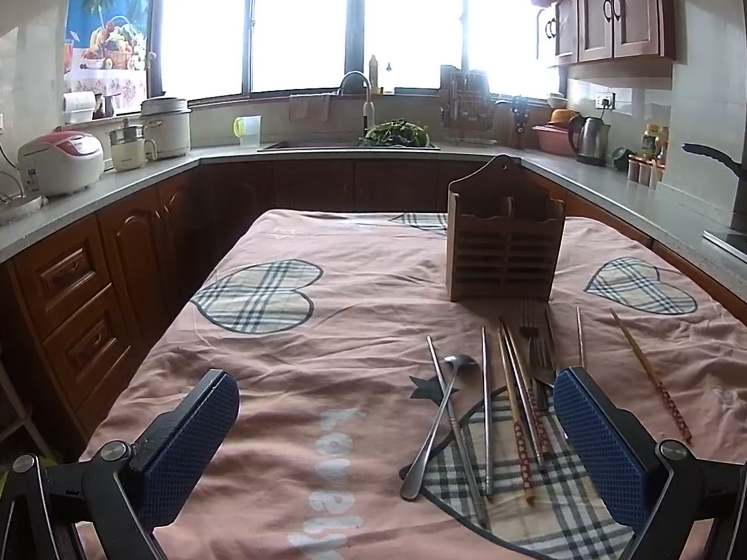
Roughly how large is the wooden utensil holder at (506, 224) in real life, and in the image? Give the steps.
Real span ≈ 19.0 cm
Edges: (504, 297), (507, 155)
Span in the image = √((507 - 504)² + (297 - 155)²) = 142 px
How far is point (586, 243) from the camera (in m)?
0.699
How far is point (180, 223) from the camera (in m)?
1.385
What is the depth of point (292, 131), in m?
1.978
